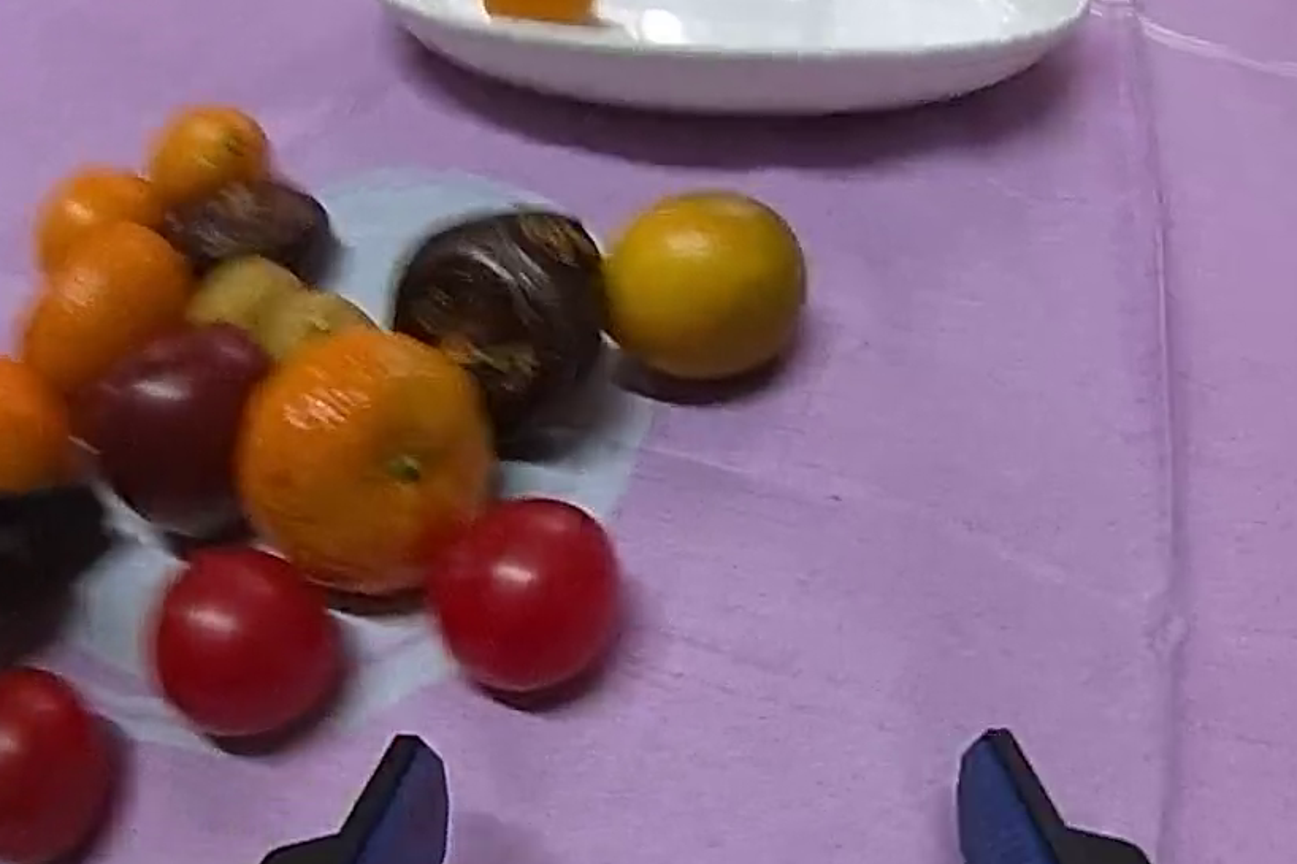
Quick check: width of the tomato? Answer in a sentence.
The tomato has a width of 3.0 cm.
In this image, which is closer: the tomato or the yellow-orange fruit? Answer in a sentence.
Of the tomato and the yellow-orange fruit, the shallower in depth is the tomato.
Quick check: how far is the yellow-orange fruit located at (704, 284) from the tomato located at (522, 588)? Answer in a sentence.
The yellow-orange fruit and the tomato sit about 6.9 cm from each other.
